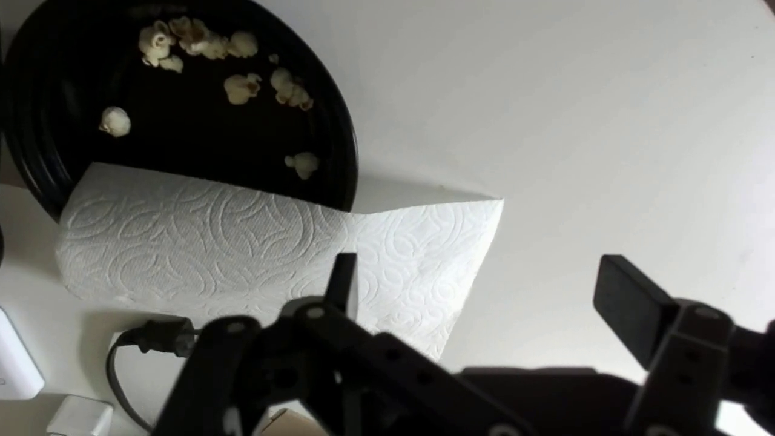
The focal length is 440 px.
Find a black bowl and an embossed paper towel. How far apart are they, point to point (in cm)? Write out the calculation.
Black bowl: at (194, 129), depth ≈ 27.5 cm
Embossed paper towel: at (206, 243), depth ≈ 25.7 cm
Difference across the image ≈ 7.1 cm
Depth difference = 27.5 − 25.7 = 1.8 cm
Total distance = √(difference across the image² + depth difference²) = √(7.1² + 1.8²) = 7.3 cm
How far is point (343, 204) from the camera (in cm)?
25.3
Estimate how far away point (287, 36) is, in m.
0.207
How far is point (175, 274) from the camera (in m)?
0.264
